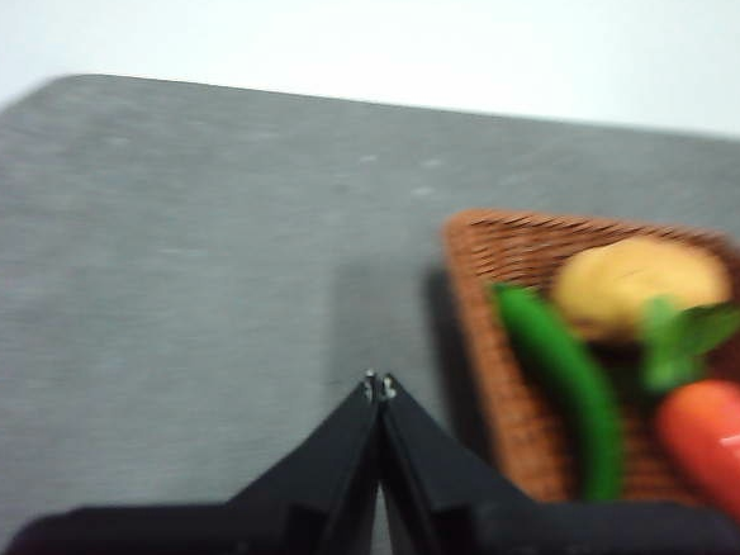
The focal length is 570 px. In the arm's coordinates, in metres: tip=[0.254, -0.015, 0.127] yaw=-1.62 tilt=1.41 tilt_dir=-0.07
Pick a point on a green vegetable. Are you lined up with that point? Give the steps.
Green vegetable: pixel (568, 371)
Spot straight below the gripper: below the picture
Gap right in the picture ≈ 0.101 m
Gap up in the picture ≈ 0.116 m
Picture right, in the arm's axes = (cos(yaw), sin(yaw)) = (cos(-1.62), sin(-1.62)) = (-0.049, -0.999)
Picture up, in the arm's axes = (-sin(yaw), cos(yaw)) = (0.999, -0.049)
Move = gap right × picture right + gap up × picture up = 0.101 × (-0.049, -0.999) + 0.116 × (0.999, -0.049) = (0.111, -0.107) m
New position = tip + move = (0.254, -0.015) + (0.111, -0.107) = (0.365, -0.122) m
Distance to move = √(0.111² + (-0.107)²) = 0.154 m
Lined up (within 0.02 m)? 0.154 ≥ 0.02, so no
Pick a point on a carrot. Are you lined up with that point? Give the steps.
Carrot: pixel (717, 431)
Spot straight below the gripper: below the picture
Gap right in the picture ≈ 0.157 m
Gap up in the picture ≈ 0.081 m
Picture right, in the arm's axes = (cos(yaw), sin(yaw)) = (cos(-1.62), sin(-1.62)) = (-0.049, -0.999)
Picture up, in the arm's axes = (-sin(yaw), cos(yaw)) = (0.999, -0.049)
Move = gap right × picture right + gap up × picture up = 0.157 × (-0.049, -0.999) + 0.081 × (0.999, -0.049) = (0.073, -0.161) m
New position = tip + move = (0.254, -0.015) + (0.073, -0.161) = (0.327, -0.176) m
Distance to move = √(0.073² + (-0.161)²) = 0.177 m
Lined up (within 0.02 m)? 0.177 ≥ 0.02, so no
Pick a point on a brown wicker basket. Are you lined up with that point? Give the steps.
Brown wicker basket: pixel (492, 245)
Spot straight below the gripper: below the picture
Gap right in the picture ≈ 0.079 m
Gap up in the picture ≈ 0.217 m
Picture right, in the arm's axes = (cos(yaw), sin(yaw)) = (cos(-1.62), sin(-1.62)) = (-0.049, -0.999)
Picture up, in the arm's axes = (-sin(yaw), cos(yaw)) = (0.999, -0.049)
Move = gap right × picture right + gap up × picture up = 0.079 × (-0.049, -0.999) + 0.217 × (0.999, -0.049) = (0.213, -0.090) m
New position = tip + move = (0.254, -0.015) + (0.213, -0.090) = (0.467, -0.105) m
Distance to move = √(0.213² + (-0.090)²) = 0.231 m
Lined up (within 0.02 m)? 0.231 ≥ 0.02, so no
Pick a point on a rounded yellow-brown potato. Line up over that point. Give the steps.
Rounded yellow-brown potato: pixel (605, 285)
Spot straight below the gripper: below the picture
Gap right in the picture ≈ 0.129 m
Gap up in the picture ≈ 0.165 m
Picture right, in the arm's axes = (cos(yaw), sin(yaw)) = (cos(-1.62), sin(-1.62)) = (-0.049, -0.999)
Picture up, in the arm's axes = (-sin(yaw), cos(yaw)) = (0.999, -0.049)
Move = gap right × picture right + gap up × picture up = 0.129 × (-0.049, -0.999) + 0.165 × (0.999, -0.049) = (0.159, -0.137) m
New position = tip + move = (0.254, -0.015) + (0.159, -0.137) = (0.413, -0.152) m
Distance to move = √(0.159² + (-0.137)²) = 0.210 m
Lined up before moving (within 0.02 m)? 0.210 ≥ 0.02, so no
